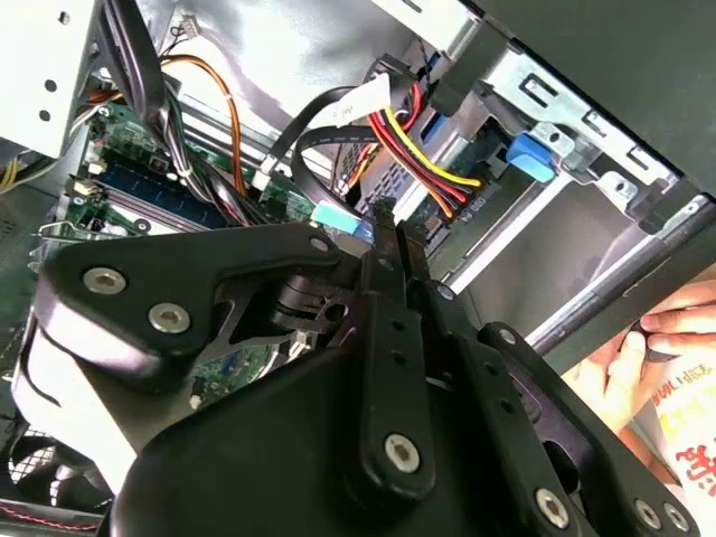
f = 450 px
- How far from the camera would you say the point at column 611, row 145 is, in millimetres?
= 139
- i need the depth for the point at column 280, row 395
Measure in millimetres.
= 72
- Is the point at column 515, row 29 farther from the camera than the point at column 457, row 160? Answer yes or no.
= no
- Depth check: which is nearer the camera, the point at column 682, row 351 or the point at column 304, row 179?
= point at column 304, row 179
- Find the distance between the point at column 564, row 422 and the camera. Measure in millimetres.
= 98
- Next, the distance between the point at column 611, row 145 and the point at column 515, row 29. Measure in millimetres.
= 53
